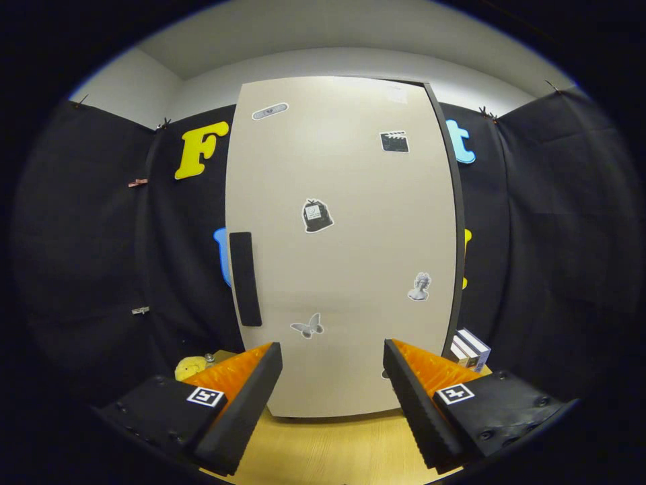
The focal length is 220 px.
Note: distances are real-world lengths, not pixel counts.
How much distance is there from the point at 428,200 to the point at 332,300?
23.5cm

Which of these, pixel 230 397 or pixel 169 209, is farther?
pixel 169 209

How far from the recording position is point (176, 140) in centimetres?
86.0

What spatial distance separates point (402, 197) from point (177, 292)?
1024 millimetres

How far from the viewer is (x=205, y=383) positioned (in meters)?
0.08

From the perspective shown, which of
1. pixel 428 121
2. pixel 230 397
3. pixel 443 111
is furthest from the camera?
pixel 443 111

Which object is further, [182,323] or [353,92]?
[182,323]

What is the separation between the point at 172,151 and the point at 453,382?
1.32 metres

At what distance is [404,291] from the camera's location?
32.4cm

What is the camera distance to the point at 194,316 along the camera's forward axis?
0.85 metres

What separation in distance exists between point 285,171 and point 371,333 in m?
0.32

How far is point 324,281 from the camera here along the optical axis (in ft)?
1.06

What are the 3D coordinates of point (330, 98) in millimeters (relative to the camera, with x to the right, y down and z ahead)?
(9, -297, 315)

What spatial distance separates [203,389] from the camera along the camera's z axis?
6.7 cm

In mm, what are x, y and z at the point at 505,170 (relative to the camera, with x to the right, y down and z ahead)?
(931, -444, 791)

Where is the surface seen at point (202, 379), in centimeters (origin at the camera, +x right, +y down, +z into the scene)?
(-6.6, 8.2, 8.2)

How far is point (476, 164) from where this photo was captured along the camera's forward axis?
805 millimetres

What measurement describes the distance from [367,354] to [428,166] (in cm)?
38.1

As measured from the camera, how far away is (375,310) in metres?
0.33

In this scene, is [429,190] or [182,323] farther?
[182,323]

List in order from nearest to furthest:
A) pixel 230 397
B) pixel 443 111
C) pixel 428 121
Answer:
pixel 230 397 < pixel 428 121 < pixel 443 111

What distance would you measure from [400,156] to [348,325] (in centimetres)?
32.2

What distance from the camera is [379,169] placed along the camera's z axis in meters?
0.32
